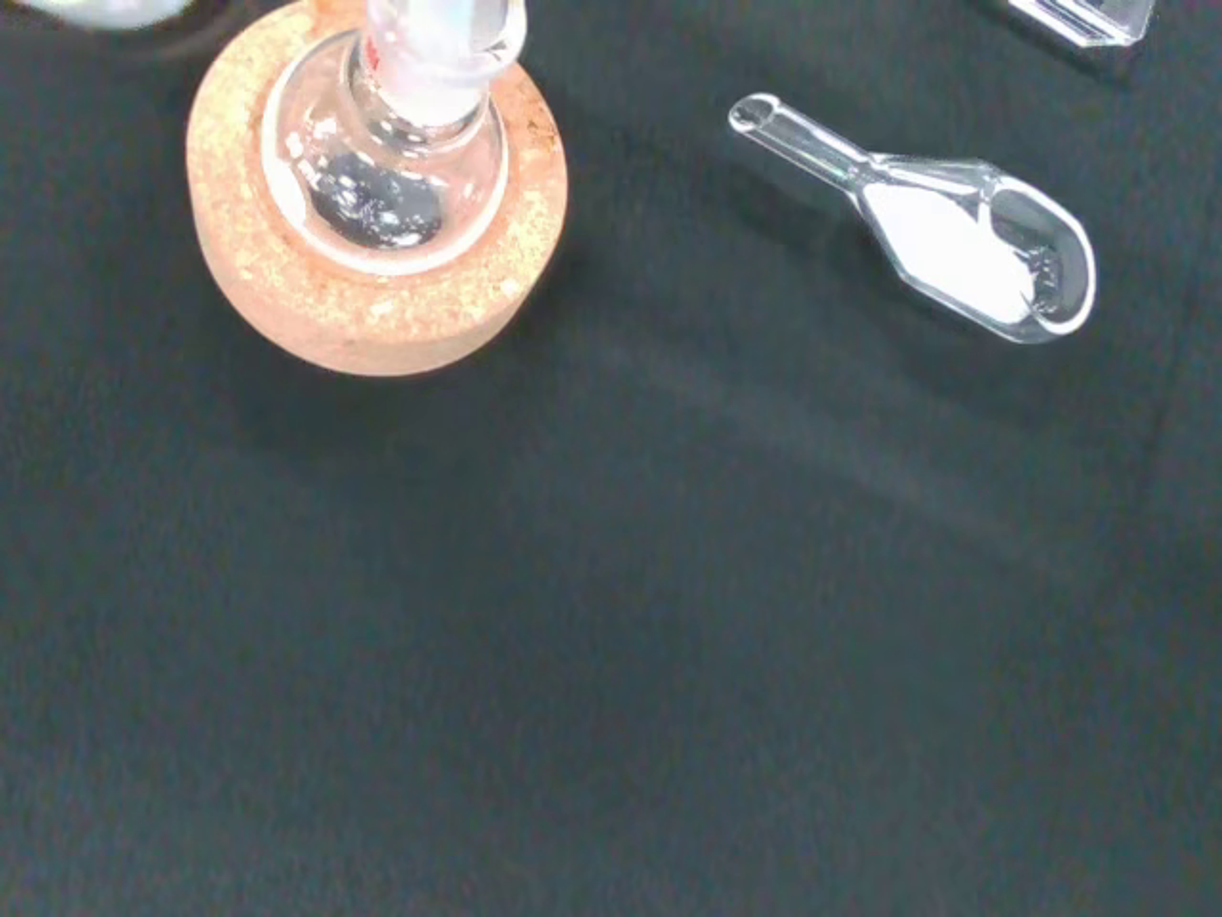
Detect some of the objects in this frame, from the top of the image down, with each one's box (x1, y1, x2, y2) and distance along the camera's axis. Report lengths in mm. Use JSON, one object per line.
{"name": "round glass flask", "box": [262, 0, 527, 275], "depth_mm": 229}
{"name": "glass weighing funnel", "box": [729, 94, 1096, 344], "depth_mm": 310}
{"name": "white powder", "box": [863, 183, 1035, 325], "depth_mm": 307}

